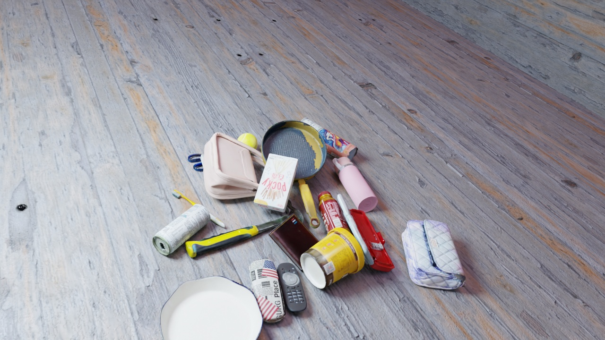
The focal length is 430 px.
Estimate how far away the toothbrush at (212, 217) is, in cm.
114.5
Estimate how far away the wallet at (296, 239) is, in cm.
109.3
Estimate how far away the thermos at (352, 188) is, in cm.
132.0
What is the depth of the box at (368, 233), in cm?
113.2
